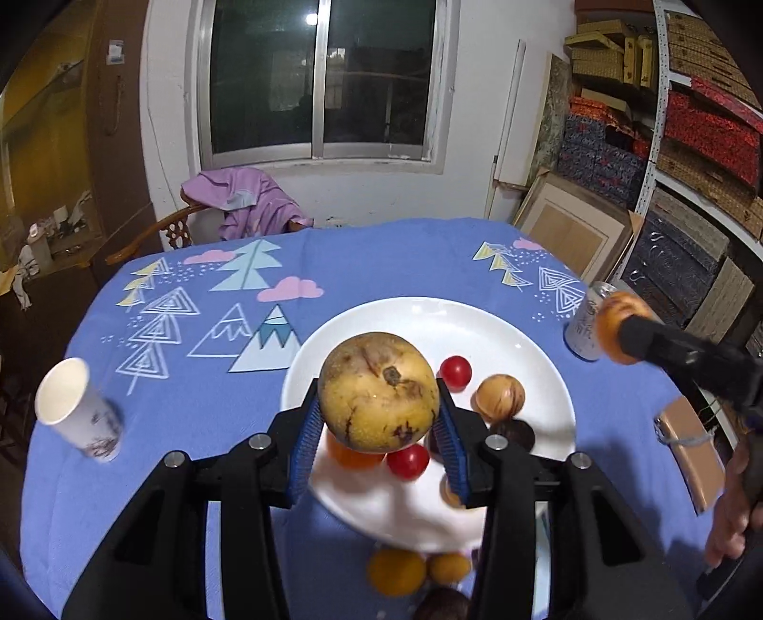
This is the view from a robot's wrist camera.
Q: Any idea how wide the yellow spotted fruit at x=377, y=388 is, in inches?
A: Approx. 1.7 inches
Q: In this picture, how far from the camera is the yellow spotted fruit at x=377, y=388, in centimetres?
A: Approx. 9.3 centimetres
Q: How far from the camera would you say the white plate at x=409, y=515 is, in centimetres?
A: Approx. 17.0 centimetres
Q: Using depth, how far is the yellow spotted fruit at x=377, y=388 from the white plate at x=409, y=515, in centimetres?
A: Approx. 14.2 centimetres
